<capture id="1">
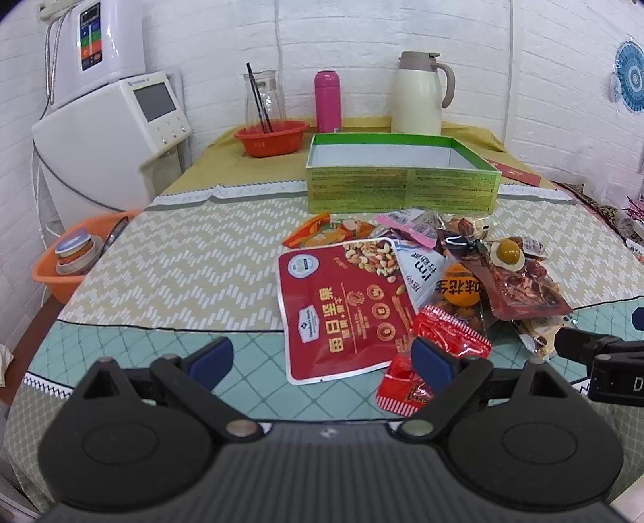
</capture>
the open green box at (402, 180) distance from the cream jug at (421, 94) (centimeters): 40
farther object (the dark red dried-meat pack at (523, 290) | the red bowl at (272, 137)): red bowl
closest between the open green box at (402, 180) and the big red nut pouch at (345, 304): big red nut pouch
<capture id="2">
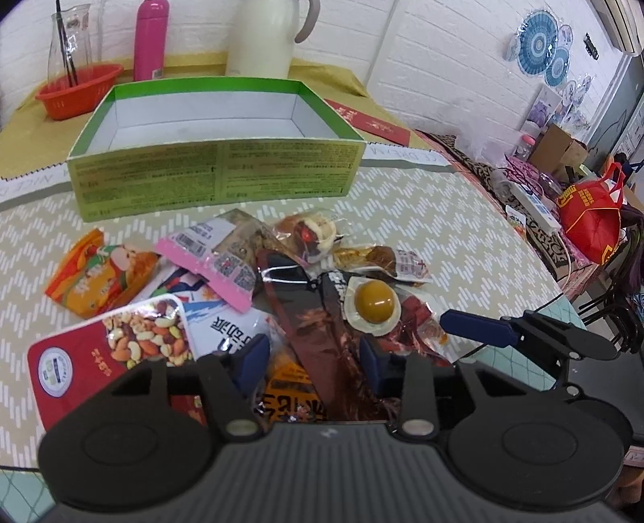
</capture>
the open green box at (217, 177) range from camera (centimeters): 24
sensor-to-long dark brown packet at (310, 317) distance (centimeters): 17
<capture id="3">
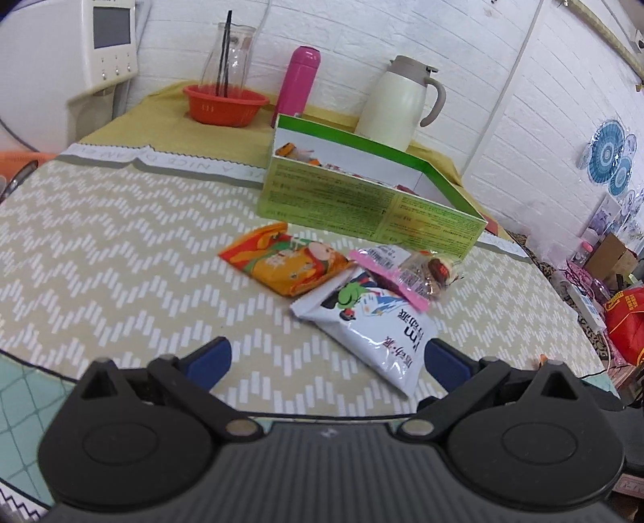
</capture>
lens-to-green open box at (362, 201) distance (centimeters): 31
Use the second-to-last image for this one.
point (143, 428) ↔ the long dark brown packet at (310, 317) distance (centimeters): 13
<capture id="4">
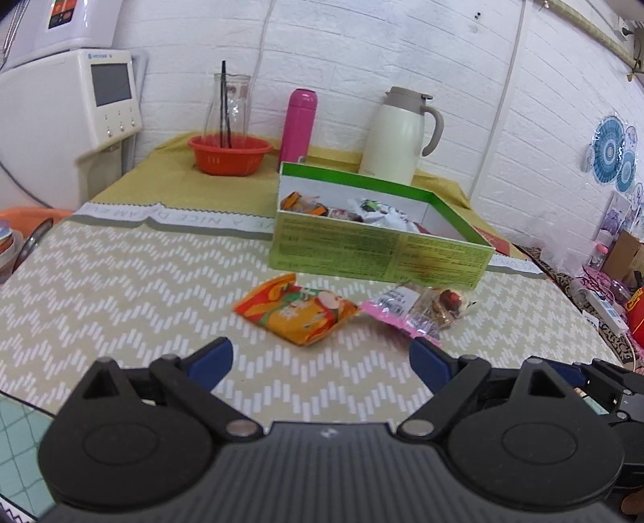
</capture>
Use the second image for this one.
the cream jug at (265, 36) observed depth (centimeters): 42
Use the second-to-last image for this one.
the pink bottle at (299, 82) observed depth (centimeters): 54
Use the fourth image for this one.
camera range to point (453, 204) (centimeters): 79
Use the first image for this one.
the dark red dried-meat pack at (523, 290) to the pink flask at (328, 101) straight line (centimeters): 63
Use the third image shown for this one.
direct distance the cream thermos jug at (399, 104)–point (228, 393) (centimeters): 63
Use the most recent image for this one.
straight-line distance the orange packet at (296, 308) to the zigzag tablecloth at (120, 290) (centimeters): 17
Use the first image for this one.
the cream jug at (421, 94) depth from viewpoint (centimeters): 61
